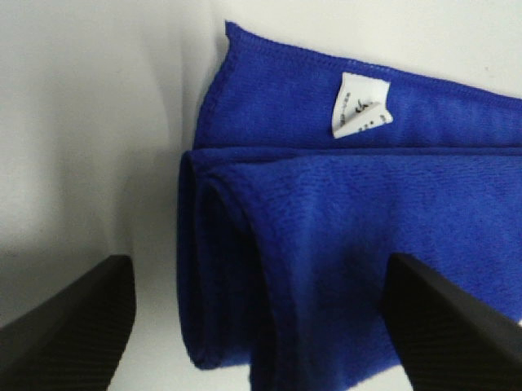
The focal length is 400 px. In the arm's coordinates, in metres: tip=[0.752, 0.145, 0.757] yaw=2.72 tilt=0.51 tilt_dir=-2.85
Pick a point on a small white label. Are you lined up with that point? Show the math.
Small white label: at (360, 105)
Spot straight below the gripper: (259, 283)
Gap right in the picture ≈ 0.056 m
Gap up in the picture ≈ 0.061 m
Picture right, in the arm's axes = (cos(yaw), sin(yaw)) = (cos(2.72), sin(2.72)) = (-0.912, 0.409)
Picture up, in the arm's axes = (-sin(yaw), cos(yaw)) = (-0.409, -0.912)
Move = gap right * picture right + gap up * picture up = 0.056 * (-0.912, 0.409) + 0.061 * (-0.409, -0.912) = (-0.076, -0.033) m
Goal = tip + move = (0.752, 0.145) + (-0.076, -0.033) = (0.676, 0.112) m
Distance to move = sqrt((-0.076)^2 + (-0.033)^2) = 0.083 m
Lined up (within 0.02 m)? 0.083 >= 0.02, so no
